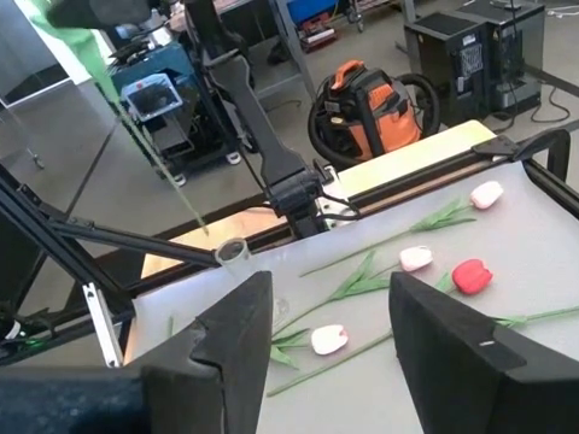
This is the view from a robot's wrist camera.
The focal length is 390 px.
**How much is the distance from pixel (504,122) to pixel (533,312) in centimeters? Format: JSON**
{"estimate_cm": 195.2}

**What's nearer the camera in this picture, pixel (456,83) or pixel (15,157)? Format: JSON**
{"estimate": "pixel (456,83)"}

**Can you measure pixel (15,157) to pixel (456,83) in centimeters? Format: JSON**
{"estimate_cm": 411.8}

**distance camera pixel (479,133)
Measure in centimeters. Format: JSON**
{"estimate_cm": 71.8}

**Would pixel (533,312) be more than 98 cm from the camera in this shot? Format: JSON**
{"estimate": false}

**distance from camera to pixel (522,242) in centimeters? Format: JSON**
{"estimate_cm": 52.6}

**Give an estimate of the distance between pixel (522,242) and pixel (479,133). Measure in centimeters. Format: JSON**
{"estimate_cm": 27.3}

